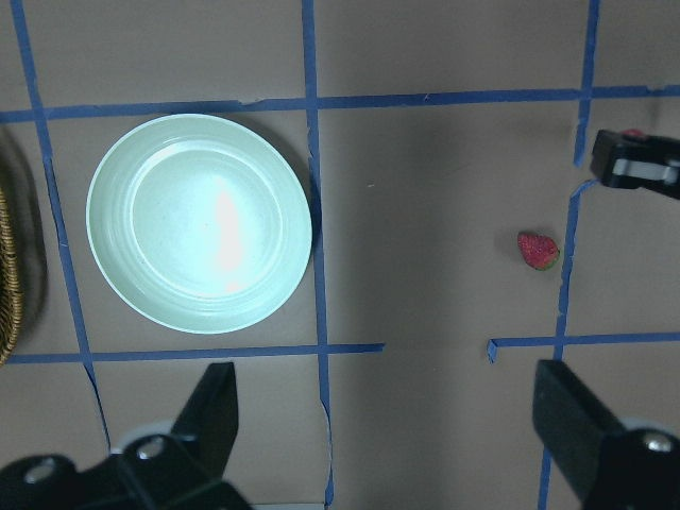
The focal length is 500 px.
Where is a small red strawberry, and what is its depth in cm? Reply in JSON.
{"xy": [539, 250], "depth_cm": 45.0}
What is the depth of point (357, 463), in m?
0.55
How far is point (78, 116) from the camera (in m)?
0.43
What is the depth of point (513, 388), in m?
0.52
